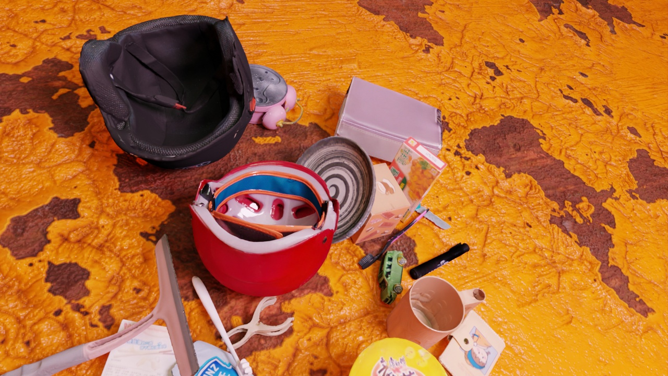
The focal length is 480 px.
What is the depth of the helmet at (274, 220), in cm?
70.5
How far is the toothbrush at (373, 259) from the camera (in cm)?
83.5
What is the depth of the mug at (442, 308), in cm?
71.6
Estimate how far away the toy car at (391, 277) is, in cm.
77.1
